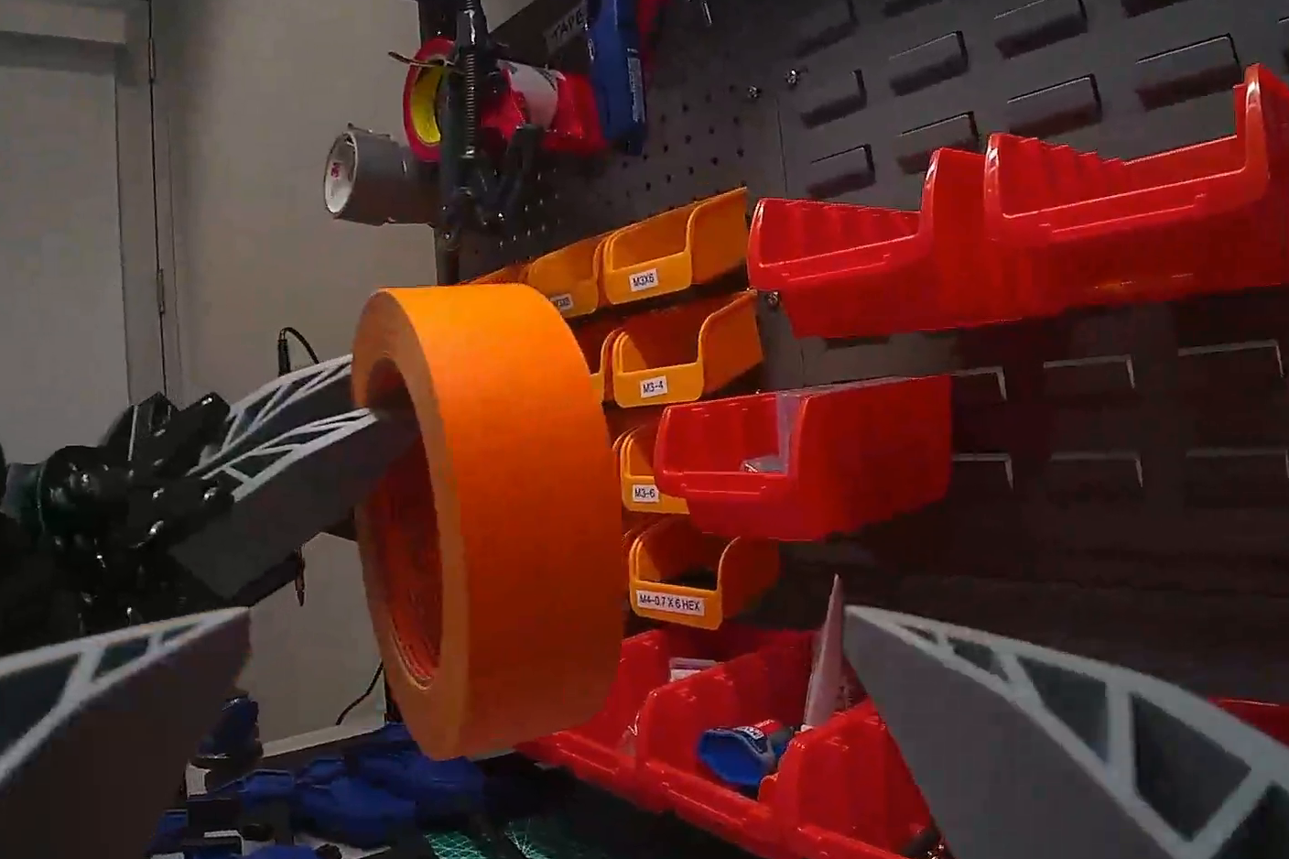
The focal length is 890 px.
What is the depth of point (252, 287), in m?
1.881
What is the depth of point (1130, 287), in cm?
32.0
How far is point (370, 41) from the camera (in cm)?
140.5
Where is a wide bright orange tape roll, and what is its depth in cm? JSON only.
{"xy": [493, 569], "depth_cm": 18.1}
